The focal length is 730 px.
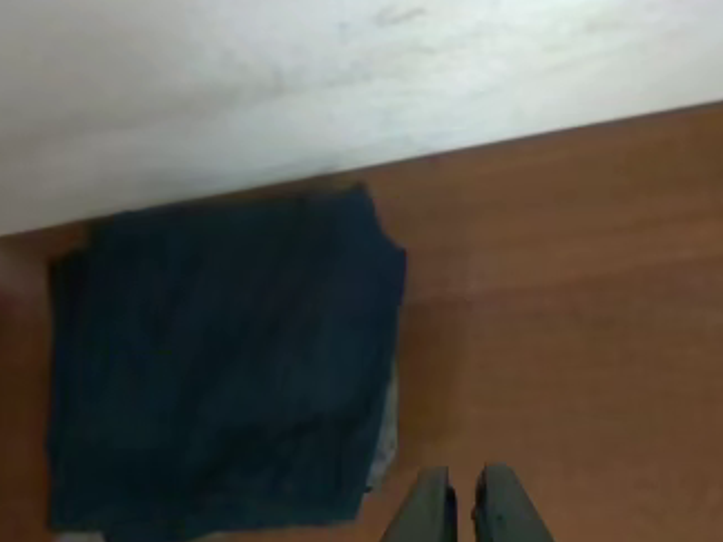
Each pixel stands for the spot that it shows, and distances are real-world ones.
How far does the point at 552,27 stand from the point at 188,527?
448 mm

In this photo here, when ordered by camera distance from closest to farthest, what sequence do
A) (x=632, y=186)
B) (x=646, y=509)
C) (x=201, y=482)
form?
(x=646, y=509), (x=201, y=482), (x=632, y=186)

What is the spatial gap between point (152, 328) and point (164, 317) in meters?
0.012

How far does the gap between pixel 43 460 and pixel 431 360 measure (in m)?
0.345

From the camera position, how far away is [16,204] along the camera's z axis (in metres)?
0.756

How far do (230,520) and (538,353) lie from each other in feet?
0.826

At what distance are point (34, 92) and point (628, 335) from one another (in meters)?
0.504

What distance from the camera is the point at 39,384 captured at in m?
0.702

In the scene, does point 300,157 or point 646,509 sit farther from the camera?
point 300,157

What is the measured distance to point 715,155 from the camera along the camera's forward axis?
22.73 inches

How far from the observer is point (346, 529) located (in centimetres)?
54.7

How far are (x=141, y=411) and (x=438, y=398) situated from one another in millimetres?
222

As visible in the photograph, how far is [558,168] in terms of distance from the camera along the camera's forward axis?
0.622 meters

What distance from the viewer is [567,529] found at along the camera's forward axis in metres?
0.492

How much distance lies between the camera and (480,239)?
2.025 ft

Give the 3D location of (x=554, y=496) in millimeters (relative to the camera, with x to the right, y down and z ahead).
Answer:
(138, 160, 505)

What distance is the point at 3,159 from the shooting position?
2.272ft

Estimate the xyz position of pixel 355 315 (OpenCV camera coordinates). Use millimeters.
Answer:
(-2, 33, 541)

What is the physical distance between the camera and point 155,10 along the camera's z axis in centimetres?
53.0

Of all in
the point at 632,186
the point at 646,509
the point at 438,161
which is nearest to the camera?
the point at 646,509

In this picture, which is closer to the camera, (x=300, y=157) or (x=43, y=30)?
(x=43, y=30)

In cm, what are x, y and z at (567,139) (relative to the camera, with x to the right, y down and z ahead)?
(18.7, -11.9, 63.2)

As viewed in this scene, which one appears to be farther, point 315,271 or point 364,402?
point 315,271
